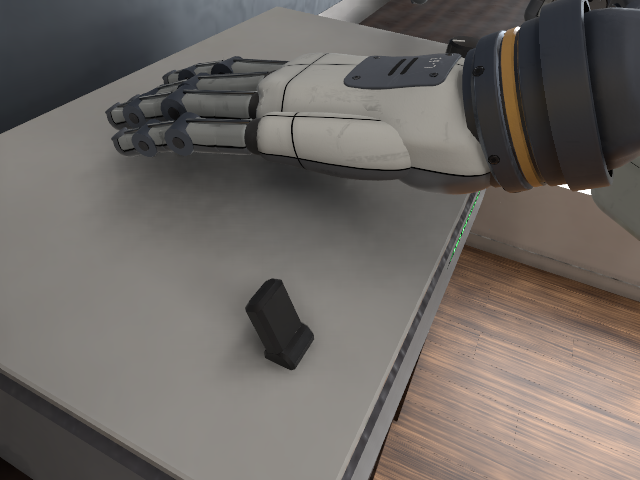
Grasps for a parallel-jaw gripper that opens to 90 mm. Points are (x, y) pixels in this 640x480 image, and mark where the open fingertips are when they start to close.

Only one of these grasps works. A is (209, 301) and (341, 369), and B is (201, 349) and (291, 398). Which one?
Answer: A

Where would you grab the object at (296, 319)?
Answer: [[231, 313], [319, 351]]

